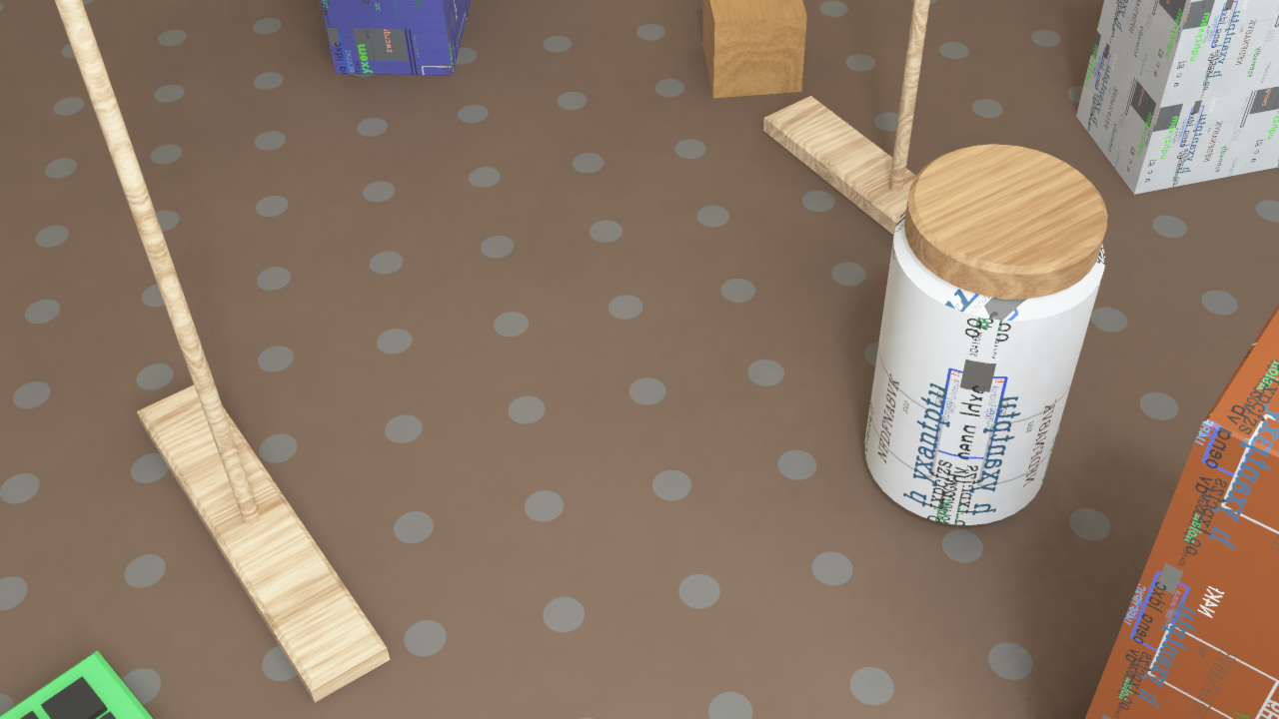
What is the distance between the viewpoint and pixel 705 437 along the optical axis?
0.601m

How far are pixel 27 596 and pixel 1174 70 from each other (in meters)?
0.522

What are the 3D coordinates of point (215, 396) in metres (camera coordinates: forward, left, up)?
(0.509, 0.147, -0.013)

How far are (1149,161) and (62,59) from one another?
563 mm

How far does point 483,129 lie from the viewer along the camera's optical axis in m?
0.743

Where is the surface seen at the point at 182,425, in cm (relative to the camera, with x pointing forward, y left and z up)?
(59.5, 18.5, -2.7)

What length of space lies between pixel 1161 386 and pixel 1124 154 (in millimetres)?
138

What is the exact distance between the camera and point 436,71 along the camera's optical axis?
30.40 inches

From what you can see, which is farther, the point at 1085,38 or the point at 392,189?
the point at 1085,38

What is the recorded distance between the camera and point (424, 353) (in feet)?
2.089

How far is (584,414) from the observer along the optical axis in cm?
61.1

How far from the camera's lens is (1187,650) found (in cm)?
39.1

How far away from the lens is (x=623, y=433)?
0.603m

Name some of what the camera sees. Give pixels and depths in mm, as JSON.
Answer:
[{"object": "jar", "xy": [982, 331], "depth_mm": 485}]

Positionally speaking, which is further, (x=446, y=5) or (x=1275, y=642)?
(x=446, y=5)

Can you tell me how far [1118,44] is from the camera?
0.684 m

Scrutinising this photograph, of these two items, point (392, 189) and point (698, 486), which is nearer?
point (698, 486)

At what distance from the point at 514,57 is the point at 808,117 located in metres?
0.167
